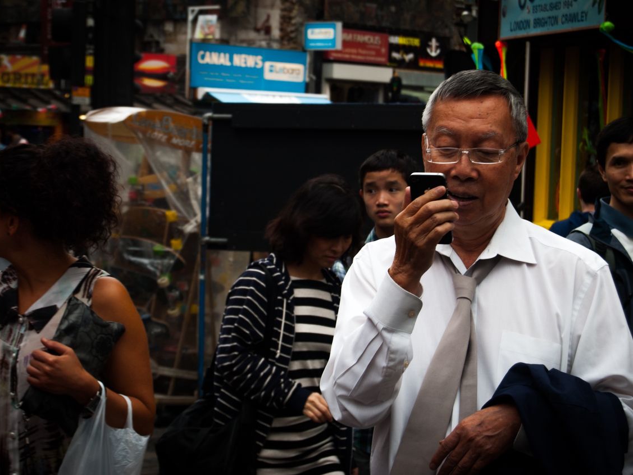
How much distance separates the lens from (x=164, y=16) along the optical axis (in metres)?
31.6

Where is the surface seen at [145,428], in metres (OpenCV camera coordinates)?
(-0.58, 0.64, 2.71)

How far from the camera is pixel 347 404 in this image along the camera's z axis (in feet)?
6.60

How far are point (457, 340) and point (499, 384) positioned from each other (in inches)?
5.8

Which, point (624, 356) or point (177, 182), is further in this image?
point (177, 182)

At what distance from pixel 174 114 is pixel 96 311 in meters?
4.22

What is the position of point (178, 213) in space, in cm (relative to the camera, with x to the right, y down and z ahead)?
(-114, -20, 668)

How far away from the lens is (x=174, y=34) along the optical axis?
1248 inches

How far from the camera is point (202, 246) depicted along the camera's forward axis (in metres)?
6.22

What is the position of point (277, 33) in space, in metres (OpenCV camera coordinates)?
(-1.51, -7.82, 30.80)

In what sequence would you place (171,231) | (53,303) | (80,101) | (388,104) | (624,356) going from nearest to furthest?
(624,356)
(53,303)
(388,104)
(171,231)
(80,101)

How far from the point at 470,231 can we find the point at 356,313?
398 millimetres

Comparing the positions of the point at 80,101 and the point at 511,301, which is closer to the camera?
the point at 511,301

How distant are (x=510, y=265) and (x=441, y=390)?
400 millimetres

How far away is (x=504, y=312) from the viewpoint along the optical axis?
2083 mm

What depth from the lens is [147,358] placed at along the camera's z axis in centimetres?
275

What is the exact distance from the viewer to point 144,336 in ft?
9.00

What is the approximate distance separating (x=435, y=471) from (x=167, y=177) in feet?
16.4

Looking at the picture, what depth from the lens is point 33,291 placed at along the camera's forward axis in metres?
2.69

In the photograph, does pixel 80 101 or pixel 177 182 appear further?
pixel 80 101

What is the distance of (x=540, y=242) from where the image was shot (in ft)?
7.12

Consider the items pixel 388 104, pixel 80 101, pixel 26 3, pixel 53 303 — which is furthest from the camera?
pixel 26 3

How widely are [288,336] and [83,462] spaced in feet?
3.71
